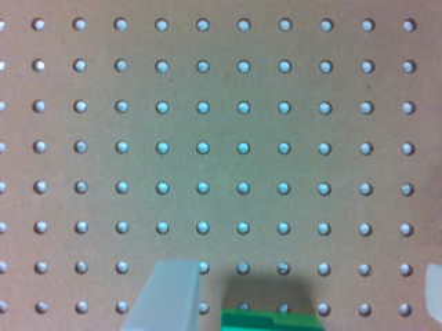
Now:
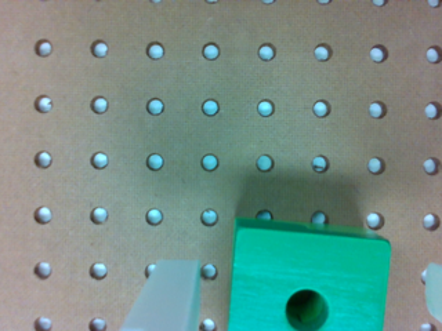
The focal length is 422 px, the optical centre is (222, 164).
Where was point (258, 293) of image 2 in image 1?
out of view
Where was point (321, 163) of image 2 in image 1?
[284, 266]
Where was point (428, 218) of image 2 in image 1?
[363, 307]
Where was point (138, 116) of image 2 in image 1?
[150, 235]
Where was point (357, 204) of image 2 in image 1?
[310, 298]
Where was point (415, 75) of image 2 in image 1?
[351, 204]
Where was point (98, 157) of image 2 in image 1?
[121, 264]
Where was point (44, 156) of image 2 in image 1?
[82, 264]
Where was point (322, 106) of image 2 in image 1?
[284, 226]
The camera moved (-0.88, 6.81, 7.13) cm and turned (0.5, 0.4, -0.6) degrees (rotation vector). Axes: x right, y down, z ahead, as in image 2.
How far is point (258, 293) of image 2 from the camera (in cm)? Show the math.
In image 1: out of view, so can't triangulate
Estimated depth ≈ 16.3 cm
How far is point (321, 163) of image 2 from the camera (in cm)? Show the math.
In image 1: (284, 266)
Lens distortion: small
Corrected for the turn = (284, 266) rotated by (-0.5, -0.4, 0.6) degrees = (280, 270)
Disparity in y = 270 − 163 = 107 px
Pixels from centre = 270 − 164 = 106 px
Depth = (focal length × move down − pixels from centre × move ahead) / disparity = (422 × 6.81 − 106 × 7.13) / 107 = (2873.82 − 755.78) / 107 = 2118.04 / 107 = 19.8 cm
